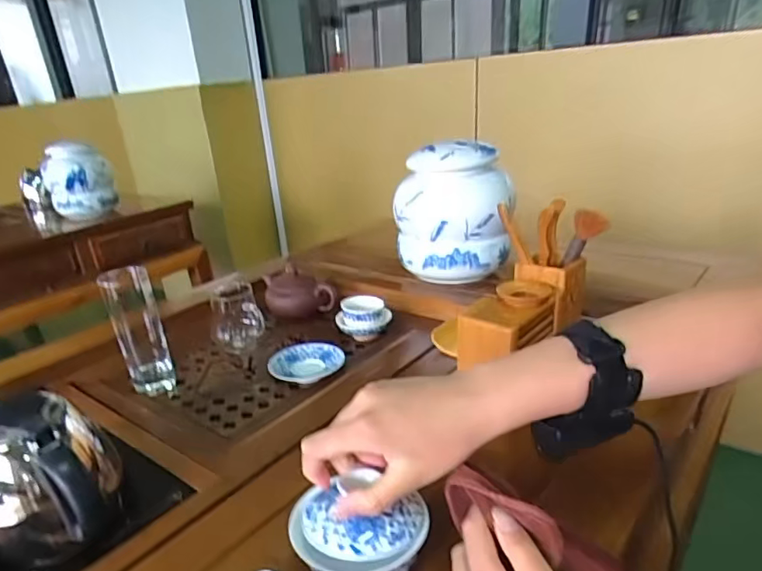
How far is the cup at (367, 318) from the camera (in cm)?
82.1
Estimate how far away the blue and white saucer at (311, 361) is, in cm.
75.1
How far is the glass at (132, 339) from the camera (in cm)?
73.4
